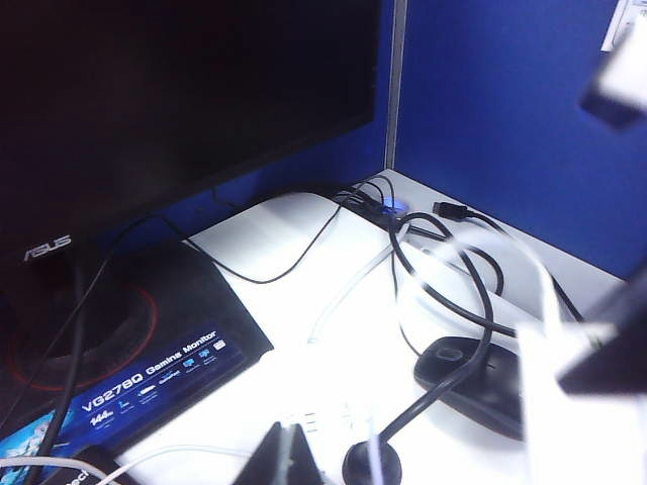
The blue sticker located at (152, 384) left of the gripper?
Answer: Yes.
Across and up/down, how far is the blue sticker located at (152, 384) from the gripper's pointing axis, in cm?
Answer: 13 left; 19 down
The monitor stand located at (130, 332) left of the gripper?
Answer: Yes.
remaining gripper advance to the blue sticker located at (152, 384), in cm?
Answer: 19
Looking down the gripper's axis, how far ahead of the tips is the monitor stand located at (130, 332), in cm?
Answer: 24
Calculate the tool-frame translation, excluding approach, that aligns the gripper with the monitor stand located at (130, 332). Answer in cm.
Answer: 16 left; 18 down
